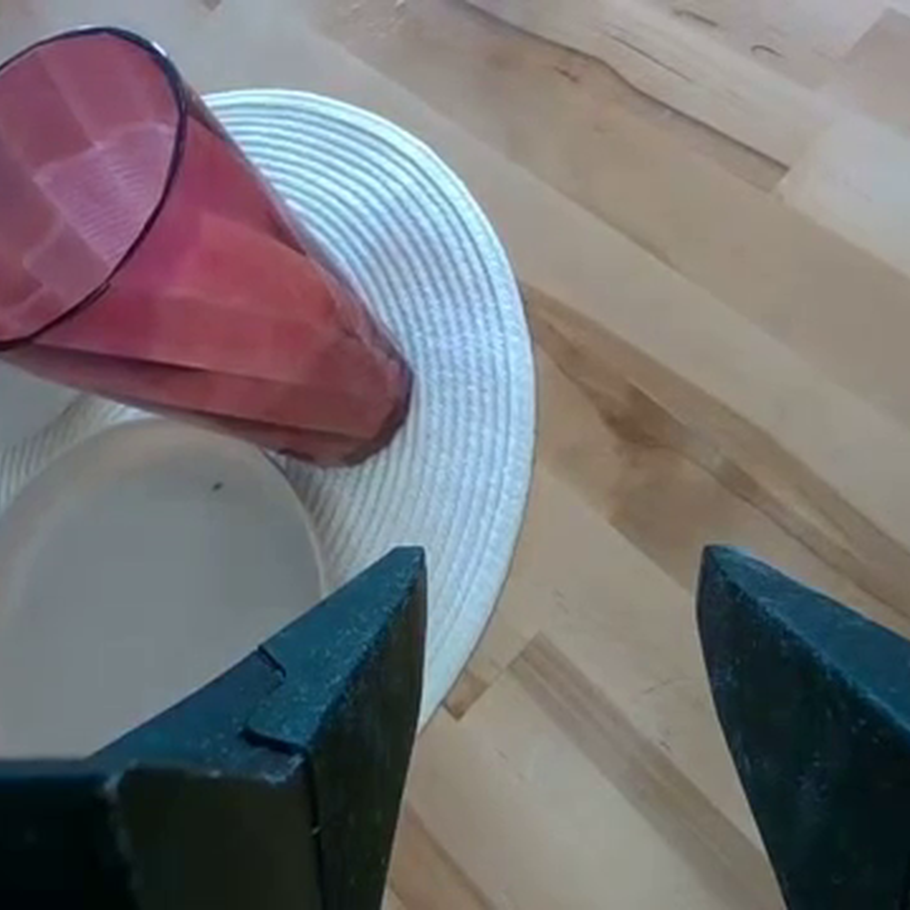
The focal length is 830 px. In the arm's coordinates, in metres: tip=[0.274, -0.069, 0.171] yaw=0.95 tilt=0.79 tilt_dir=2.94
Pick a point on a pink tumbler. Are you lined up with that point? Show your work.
Pink tumbler: at (61, 251)
Going straight down, the gripper lands at: (746, 687)
Gap right in the picture ≈ -0.174 m
Gap up in the picture ≈ 0.123 m
Picture right, in the arm's axes = (cos(yaw), sin(yaw)) = (cos(0.95), sin(0.95)) = (0.582, 0.813)
Picture up, in the arm's axes = (-sin(yaw), cos(yaw)) = (-0.813, 0.582)
Move = gap right · picture right + gap up · picture up = -0.174 · (0.582, 0.813) + 0.123 · (-0.813, 0.582) = (-0.201, -0.070) m
New position = tip + move = (0.274, -0.069) + (-0.201, -0.070) = (0.073, -0.139) m
Length of the move = √((-0.201)² + (-0.070)²) = 0.213 m
Lined up (within 0.02 m)? 0.213 ≥ 0.02, so no
